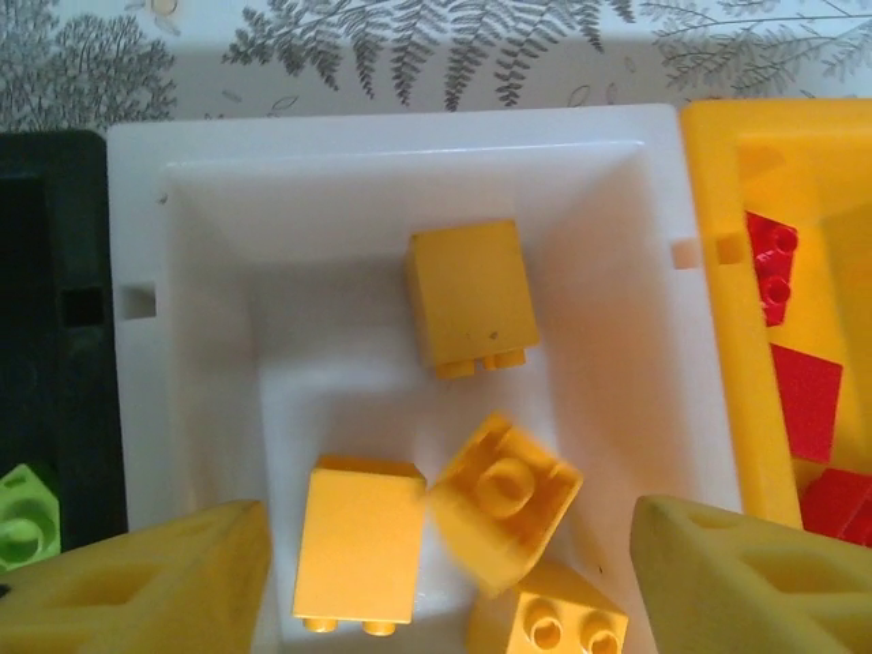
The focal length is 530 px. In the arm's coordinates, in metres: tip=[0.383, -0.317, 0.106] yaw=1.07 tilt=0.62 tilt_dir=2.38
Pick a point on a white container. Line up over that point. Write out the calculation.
White container: at (267, 354)
Spot straight below the gripper: (415, 481)
Error right in the image ≈ -0.044 m
Error up in the image ≈ 0.037 m
Image right, in the arm's axes = (cos(yaw), sin(yaw)) = (cos(1.07), sin(1.07)) = (0.480, 0.877)
Image up, in the arm's axes = (-sin(yaw), cos(yaw)) = (-0.877, 0.480)
Move = error right * image right + error up * image up = -0.044 * (0.480, 0.877) + 0.037 * (-0.877, 0.480) = (-0.054, -0.021) m
Goal = tip + move = (0.383, -0.317) + (-0.054, -0.021) = (0.329, -0.338) m
Distance to move = sqrt((-0.054)^2 + (-0.021)^2) = 0.058 m
Lined up to begin with (within 0.02 m)? 0.058 >= 0.02, so no
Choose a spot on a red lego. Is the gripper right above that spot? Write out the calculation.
Red lego: at (810, 380)
Spot straight below the gripper: (415, 481)
Error right in the image ≈ 0.123 m
Error up in the image ≈ 0.025 m
Image right, in the arm's axes = (cos(yaw), sin(yaw)) = (cos(1.07), sin(1.07)) = (0.480, 0.877)
Image up, in the arm's axes = (-sin(yaw), cos(yaw)) = (-0.877, 0.480)
Move = error right * image right + error up * image up = 0.123 * (0.480, 0.877) + 0.025 * (-0.877, 0.480) = (0.037, 0.120) m
Goal = tip + move = (0.383, -0.317) + (0.037, 0.120) = (0.420, -0.197) m
Distance to move = sqrt(0.037^2 + 0.120^2) = 0.126 m
Lined up (within 0.02 m)? 0.126 >= 0.02, so no
